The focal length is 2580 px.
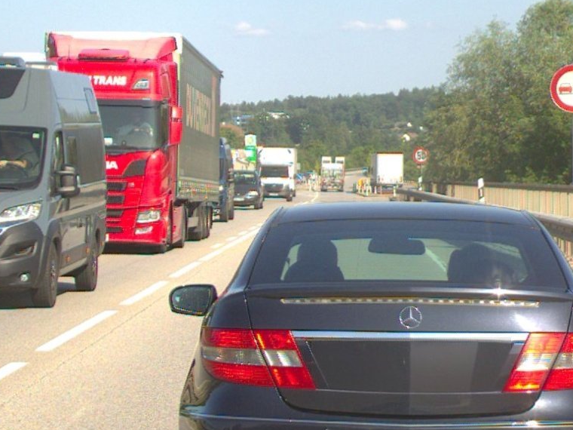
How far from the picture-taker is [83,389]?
1777 centimetres

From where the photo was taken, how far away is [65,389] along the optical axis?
1775 cm

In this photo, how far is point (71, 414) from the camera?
52.3 ft

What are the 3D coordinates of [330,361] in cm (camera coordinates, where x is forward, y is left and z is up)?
(871, -15, -49)

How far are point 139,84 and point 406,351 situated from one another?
3843cm

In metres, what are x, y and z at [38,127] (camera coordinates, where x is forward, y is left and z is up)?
(29.31, 2.80, 0.97)

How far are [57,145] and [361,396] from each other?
70.2 ft

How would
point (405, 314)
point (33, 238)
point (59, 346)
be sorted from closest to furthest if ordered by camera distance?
1. point (405, 314)
2. point (59, 346)
3. point (33, 238)

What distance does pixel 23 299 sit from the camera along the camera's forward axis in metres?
29.6

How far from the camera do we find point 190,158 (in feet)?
154

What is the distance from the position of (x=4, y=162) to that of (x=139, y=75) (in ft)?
49.5

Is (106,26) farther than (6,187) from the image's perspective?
Yes

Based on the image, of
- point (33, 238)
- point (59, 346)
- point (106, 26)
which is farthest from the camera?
point (106, 26)

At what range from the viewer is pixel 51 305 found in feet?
92.1

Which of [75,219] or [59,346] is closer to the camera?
[59,346]

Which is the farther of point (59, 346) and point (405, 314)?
point (59, 346)

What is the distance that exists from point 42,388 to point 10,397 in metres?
0.54

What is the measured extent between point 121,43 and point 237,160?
12.6 meters

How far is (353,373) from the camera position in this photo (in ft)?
27.4

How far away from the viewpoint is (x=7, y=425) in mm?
15325

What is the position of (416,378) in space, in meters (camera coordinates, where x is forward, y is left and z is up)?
(8.76, -0.44, -0.55)

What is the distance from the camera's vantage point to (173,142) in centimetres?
4682

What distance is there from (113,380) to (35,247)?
9573mm
